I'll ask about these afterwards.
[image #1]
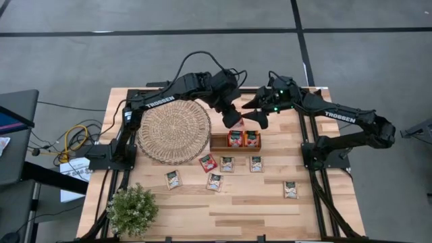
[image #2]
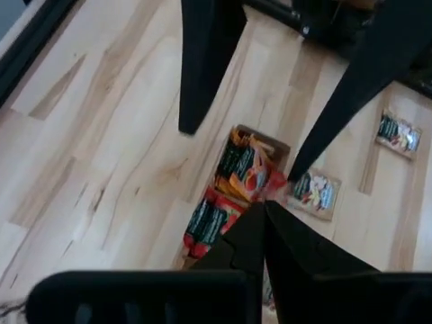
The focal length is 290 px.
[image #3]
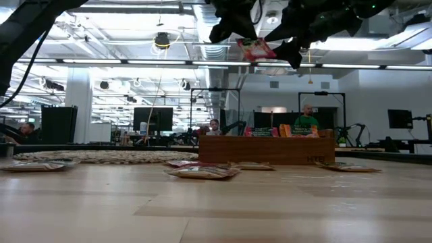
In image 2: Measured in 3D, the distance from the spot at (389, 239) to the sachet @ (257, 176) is 9.1 inches.
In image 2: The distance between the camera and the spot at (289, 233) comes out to 3.0 inches.
